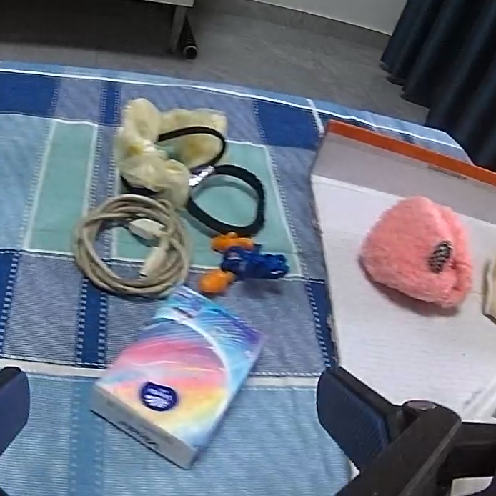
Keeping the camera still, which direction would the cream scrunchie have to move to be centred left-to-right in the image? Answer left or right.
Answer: Right.
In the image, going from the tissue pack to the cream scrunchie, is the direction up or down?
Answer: Up.
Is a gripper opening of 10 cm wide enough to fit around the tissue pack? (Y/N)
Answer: Y.
